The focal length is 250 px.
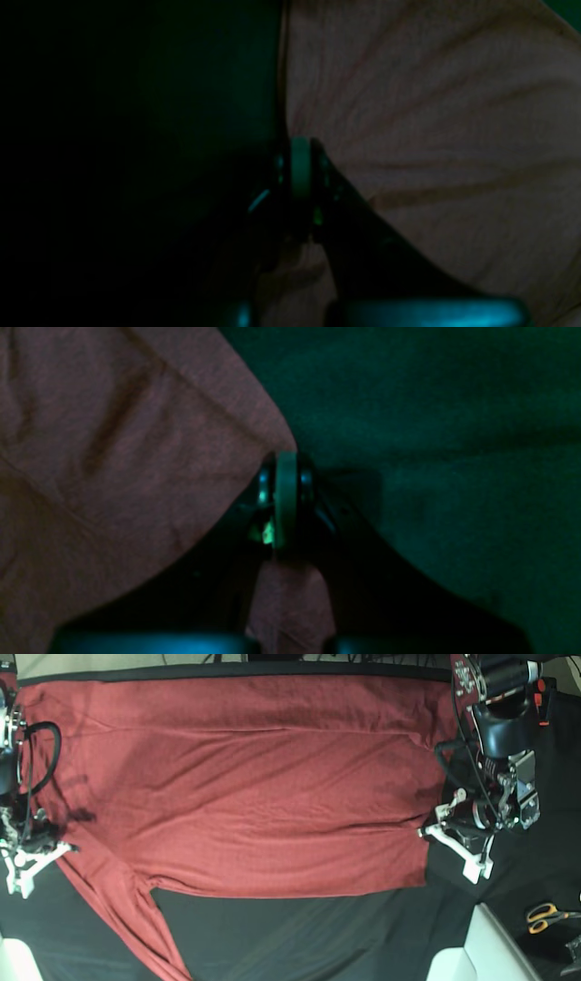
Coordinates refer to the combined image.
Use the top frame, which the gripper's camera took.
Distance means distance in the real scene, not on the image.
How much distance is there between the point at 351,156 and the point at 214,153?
0.073m

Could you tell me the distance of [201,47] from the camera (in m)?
0.106

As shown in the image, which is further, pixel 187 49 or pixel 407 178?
pixel 407 178

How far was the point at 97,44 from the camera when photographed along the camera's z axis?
0.316 ft

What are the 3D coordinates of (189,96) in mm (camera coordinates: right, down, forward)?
(-46, -30, 108)

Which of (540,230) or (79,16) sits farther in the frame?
(540,230)

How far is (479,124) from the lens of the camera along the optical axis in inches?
6.35

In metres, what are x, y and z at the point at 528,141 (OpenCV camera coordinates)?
(0.170, -0.018, 0.177)

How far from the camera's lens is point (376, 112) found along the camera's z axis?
13.8cm

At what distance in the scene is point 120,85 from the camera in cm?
10.0

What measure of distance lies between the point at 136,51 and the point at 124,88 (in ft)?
0.051

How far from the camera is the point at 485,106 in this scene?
160mm

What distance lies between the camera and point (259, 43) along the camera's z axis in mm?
113

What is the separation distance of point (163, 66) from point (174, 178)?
4.9 centimetres

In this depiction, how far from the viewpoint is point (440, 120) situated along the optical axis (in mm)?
151

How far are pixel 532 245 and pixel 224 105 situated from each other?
25.3 centimetres

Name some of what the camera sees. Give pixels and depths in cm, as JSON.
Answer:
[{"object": "T-shirt", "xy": [430, 136], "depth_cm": 15.1}]

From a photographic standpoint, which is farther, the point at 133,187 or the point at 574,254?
the point at 574,254
